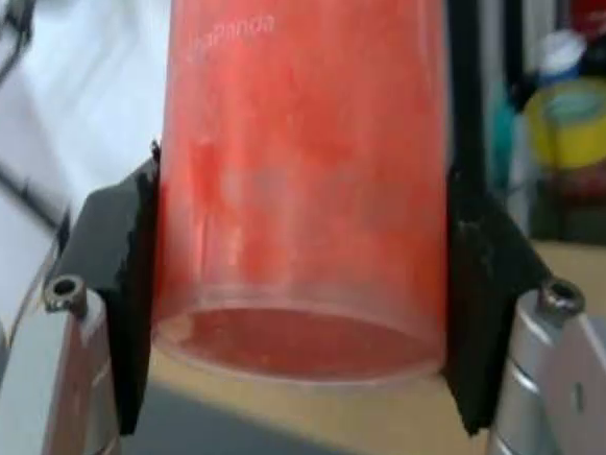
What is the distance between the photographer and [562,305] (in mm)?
87

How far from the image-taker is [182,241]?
0.098m

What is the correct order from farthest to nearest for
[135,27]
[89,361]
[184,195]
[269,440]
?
[135,27]
[269,440]
[184,195]
[89,361]

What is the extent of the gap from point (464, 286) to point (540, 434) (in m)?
0.022

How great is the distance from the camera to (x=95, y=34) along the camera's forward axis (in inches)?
28.40

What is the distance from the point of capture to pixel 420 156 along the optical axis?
0.102 meters

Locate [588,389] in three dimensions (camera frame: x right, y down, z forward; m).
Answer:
(0.039, 0.017, 0.077)

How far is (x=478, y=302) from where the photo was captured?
9.8 centimetres

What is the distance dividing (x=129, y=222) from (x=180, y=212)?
1.0 centimetres

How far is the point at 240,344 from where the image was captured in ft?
0.375

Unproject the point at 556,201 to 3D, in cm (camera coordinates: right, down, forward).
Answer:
(37.8, -3.1, 81.7)

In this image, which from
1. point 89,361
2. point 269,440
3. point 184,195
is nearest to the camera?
point 89,361

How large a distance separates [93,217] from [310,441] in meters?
0.470

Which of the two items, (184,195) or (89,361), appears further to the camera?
(184,195)

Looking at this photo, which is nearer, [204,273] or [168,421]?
[204,273]

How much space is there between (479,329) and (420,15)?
0.155 ft

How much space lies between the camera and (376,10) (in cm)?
9.9

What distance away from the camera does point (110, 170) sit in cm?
85.1

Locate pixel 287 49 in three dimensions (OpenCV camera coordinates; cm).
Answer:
(-0.3, -2.5, 9.5)

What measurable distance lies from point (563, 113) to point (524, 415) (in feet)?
2.659

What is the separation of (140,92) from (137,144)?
0.264 ft

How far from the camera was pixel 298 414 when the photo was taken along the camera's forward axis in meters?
0.559

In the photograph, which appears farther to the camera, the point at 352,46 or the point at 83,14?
the point at 83,14
